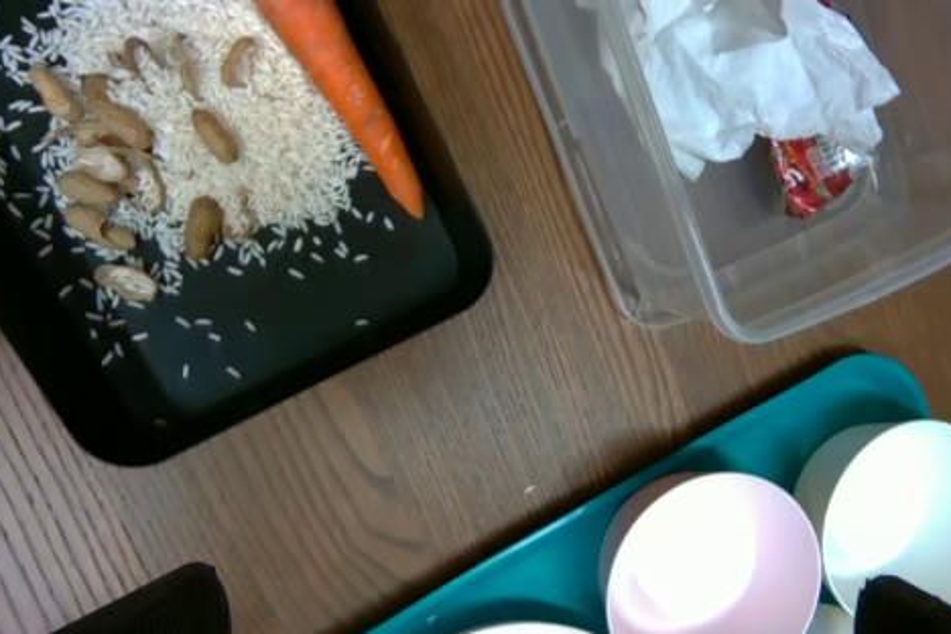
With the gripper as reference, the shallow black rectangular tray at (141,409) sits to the left.
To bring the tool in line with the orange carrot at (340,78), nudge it left.
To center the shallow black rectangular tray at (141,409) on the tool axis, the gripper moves 7.2 in left and 3.0 in down.
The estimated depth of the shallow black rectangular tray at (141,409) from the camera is 11.7 in.
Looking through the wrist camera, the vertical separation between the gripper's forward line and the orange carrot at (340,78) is 2.3 in up.
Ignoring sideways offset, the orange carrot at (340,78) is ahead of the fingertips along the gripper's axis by 9.3 in.
